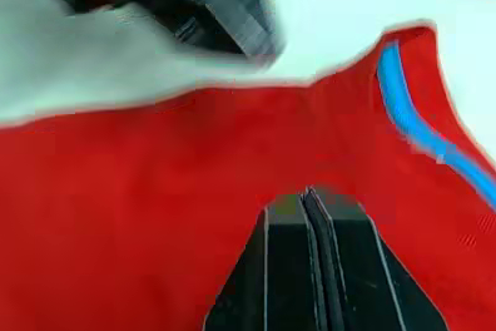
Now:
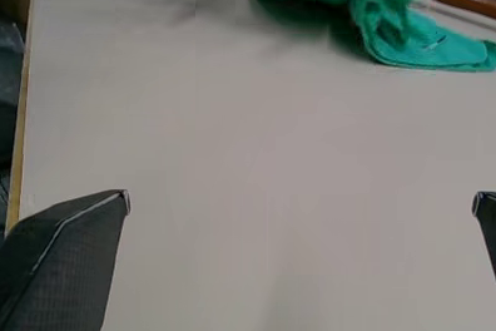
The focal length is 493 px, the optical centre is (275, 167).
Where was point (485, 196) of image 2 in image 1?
on the gripper
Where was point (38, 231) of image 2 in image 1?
on the gripper
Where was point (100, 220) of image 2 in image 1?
on the gripper
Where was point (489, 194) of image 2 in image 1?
on the gripper
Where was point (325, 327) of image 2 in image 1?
out of view
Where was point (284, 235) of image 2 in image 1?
out of view
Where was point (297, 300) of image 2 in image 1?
out of view
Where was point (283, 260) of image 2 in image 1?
out of view
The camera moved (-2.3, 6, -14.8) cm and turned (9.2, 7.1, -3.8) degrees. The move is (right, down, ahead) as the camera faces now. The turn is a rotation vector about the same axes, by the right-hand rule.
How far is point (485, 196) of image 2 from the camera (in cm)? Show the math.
Match in image 1: it moves with the camera, so can't triangulate
Depth: about 10.2 cm
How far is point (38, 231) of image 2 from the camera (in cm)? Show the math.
Match in image 1: it moves with the camera, so can't triangulate
Depth: about 7.2 cm
